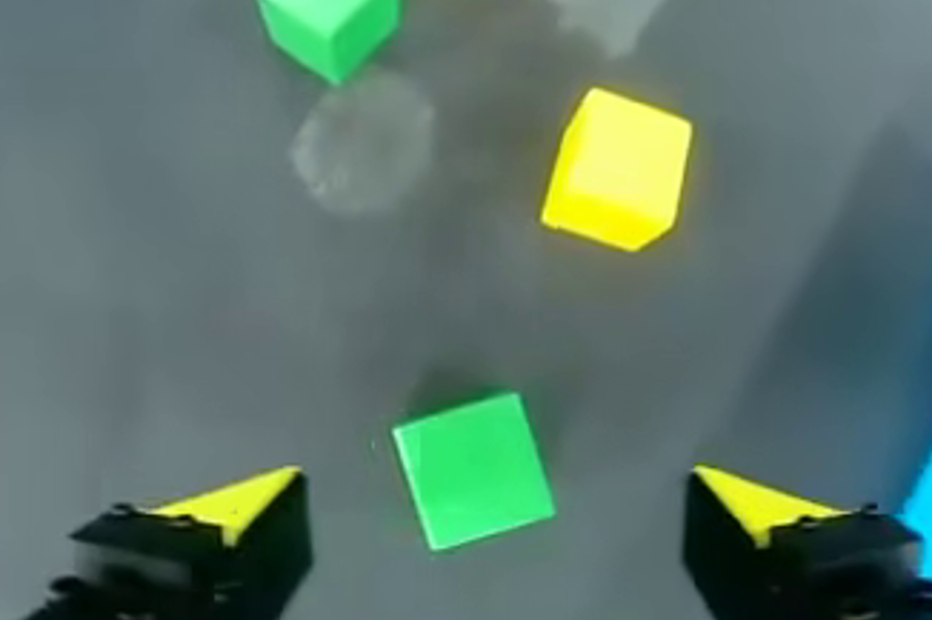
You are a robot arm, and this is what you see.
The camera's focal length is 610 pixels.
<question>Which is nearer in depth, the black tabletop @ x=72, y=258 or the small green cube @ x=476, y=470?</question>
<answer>the small green cube</answer>
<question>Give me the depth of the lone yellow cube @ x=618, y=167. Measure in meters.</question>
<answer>~0.149 m</answer>
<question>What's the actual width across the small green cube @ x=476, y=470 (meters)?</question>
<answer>~0.029 m</answer>
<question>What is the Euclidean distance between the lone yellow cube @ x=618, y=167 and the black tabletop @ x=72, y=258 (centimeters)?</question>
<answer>~16.4 cm</answer>
